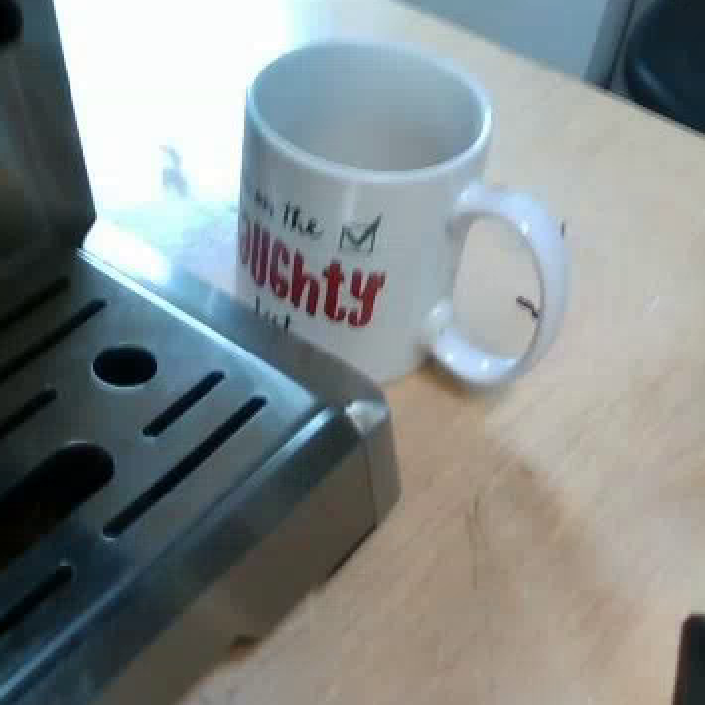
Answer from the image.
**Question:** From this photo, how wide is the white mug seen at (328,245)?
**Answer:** Roughly 10.3 cm.

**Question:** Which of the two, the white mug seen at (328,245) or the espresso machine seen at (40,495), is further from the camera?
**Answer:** The white mug is further away.

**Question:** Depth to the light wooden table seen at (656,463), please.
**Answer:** 42.3 cm, roughly.

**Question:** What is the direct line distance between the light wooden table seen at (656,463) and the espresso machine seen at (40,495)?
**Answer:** About 21.9 cm, straight-line.

